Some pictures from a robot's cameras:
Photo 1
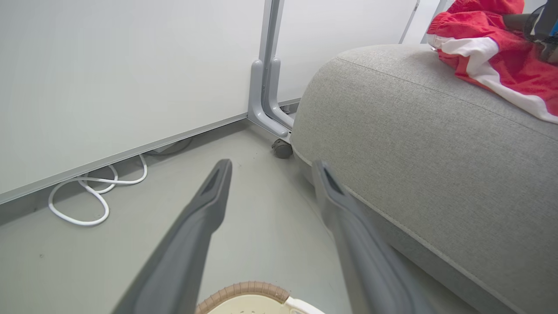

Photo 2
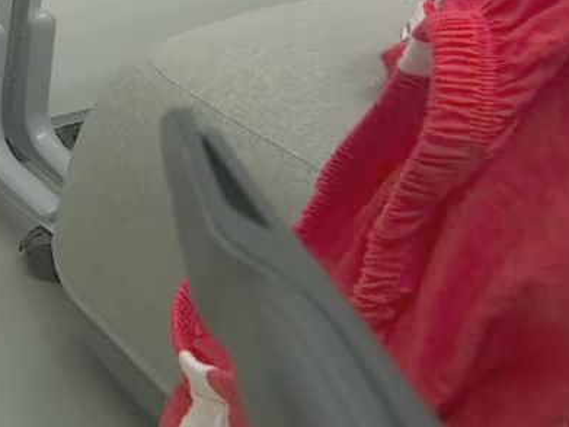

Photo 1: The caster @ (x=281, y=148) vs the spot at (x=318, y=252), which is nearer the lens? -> the spot at (x=318, y=252)
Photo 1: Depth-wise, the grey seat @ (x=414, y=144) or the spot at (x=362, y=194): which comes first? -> the grey seat @ (x=414, y=144)
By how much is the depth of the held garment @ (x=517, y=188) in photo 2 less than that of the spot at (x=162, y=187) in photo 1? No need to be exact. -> 28 centimeters
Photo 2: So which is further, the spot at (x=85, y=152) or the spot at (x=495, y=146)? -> the spot at (x=85, y=152)
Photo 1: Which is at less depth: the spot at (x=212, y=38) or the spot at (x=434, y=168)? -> the spot at (x=434, y=168)
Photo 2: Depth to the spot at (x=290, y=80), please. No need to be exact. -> 52 centimeters
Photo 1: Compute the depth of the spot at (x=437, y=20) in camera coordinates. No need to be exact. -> 30 centimeters
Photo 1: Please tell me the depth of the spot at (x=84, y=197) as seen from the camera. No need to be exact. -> 44 centimeters
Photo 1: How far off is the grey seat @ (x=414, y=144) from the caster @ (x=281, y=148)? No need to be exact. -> 38 centimeters
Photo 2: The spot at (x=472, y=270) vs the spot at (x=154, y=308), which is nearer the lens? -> the spot at (x=472, y=270)
